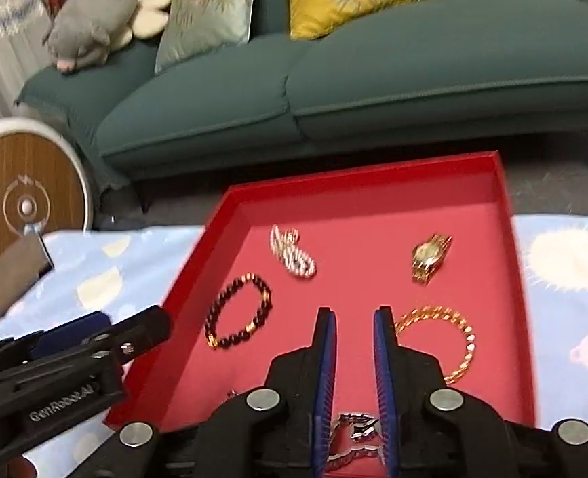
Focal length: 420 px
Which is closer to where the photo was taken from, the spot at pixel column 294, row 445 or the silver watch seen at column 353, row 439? The spot at pixel column 294, row 445
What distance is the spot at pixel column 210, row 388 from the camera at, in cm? 28.3 cm
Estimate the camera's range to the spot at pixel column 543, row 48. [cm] 60.4 cm
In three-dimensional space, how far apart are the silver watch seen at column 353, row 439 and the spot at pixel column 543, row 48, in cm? 73.4 cm
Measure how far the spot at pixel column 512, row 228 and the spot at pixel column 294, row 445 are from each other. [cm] 20.8 cm
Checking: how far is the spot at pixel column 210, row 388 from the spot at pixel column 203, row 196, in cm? 117.5 cm
